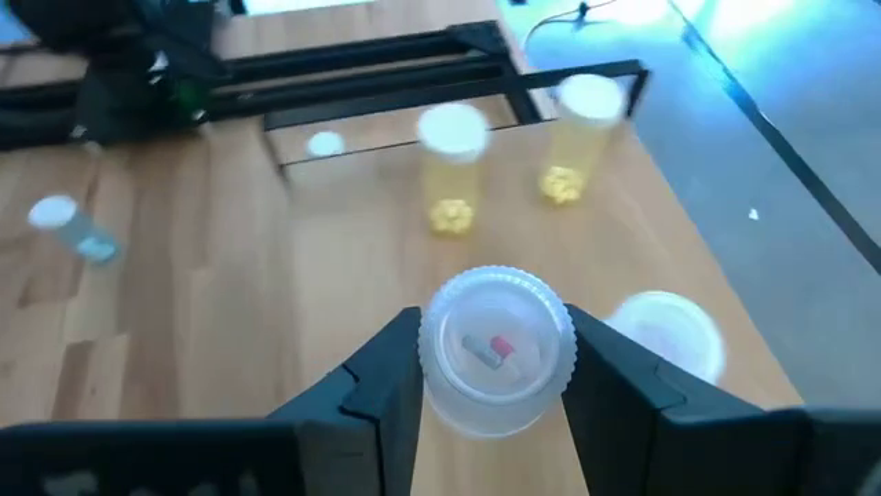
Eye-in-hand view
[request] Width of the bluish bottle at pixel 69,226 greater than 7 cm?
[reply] No.
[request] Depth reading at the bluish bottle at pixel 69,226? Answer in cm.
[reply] 32.7 cm.
